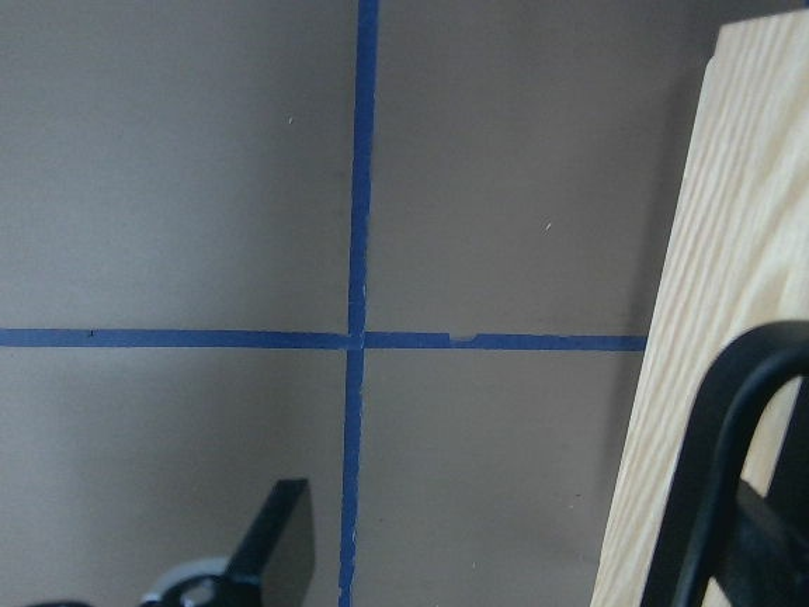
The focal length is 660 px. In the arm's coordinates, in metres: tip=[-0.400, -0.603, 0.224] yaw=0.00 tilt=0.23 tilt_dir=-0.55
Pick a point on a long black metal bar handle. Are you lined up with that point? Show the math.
Long black metal bar handle: pixel (778, 351)
Where the gripper would land: (412, 279)
Gap right in the image ≈ 0.050 m
Gap up in the image ≈ 0.041 m, ignoring height (the point only appears below the landing spot because of the viewpoint)
Image right, in the arm's axes = (cos(yaw), sin(yaw)) = (cos(0.00), sin(0.00)) = (1.000, 0.000)
Image up, in the arm's axes = (-sin(yaw), cos(yaw)) = (0.000, 1.000)
Move = gap right × image right + gap up × image up = 0.050 × (1.000, 0.000) + 0.041 × (0.000, 1.000) = (0.050, 0.041) m
New position = tip + move = (-0.400, -0.603) + (0.050, 0.041) = (-0.350, -0.562) m
Length of the move = √(0.050² + 0.041²) = 0.065 m
Lined up (within 0.02 m)? 0.065 ≥ 0.02, so no
